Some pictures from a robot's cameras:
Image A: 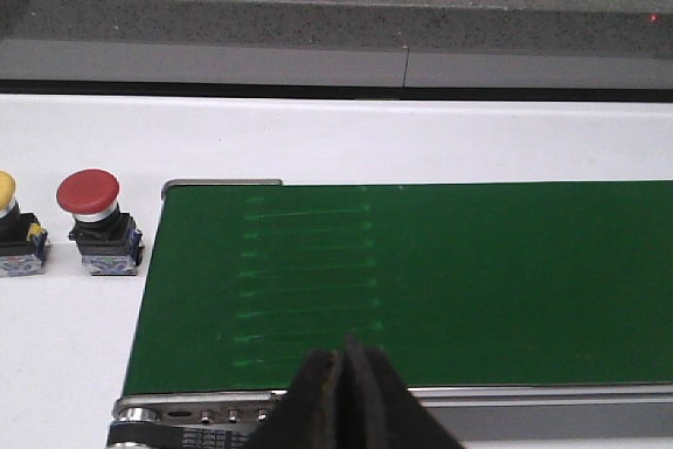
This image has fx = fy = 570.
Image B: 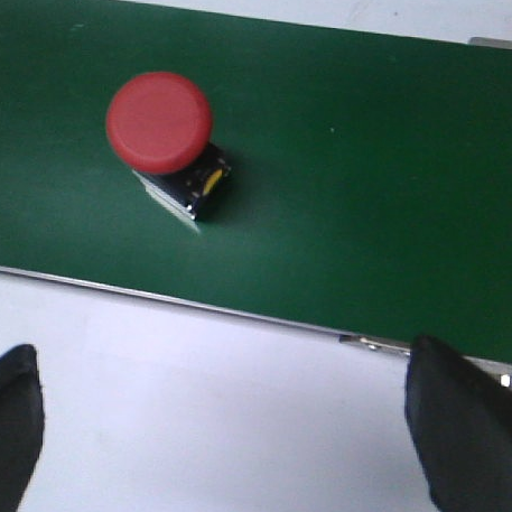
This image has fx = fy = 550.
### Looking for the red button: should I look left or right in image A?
Left

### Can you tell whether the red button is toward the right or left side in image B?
Left

